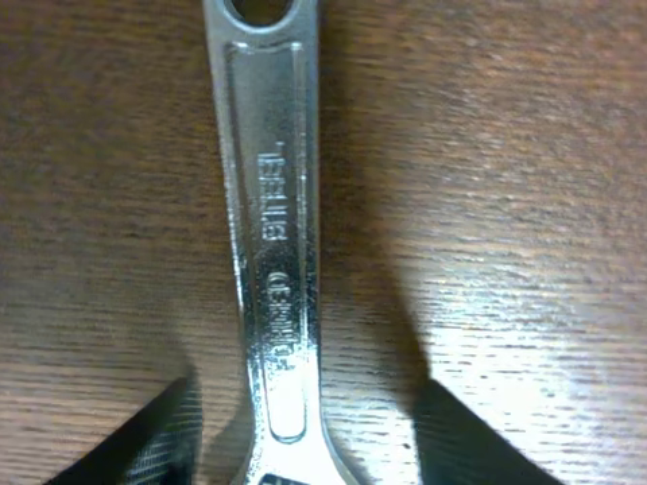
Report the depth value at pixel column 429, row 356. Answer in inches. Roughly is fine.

4 in

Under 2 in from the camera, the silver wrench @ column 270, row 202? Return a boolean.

false

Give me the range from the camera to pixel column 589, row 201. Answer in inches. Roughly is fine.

3 in

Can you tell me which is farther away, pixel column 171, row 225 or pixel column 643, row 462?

pixel column 643, row 462

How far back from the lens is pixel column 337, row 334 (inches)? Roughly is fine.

4 in

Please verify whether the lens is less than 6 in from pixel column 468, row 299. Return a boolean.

true

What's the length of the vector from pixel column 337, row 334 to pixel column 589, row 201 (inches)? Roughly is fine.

2 in

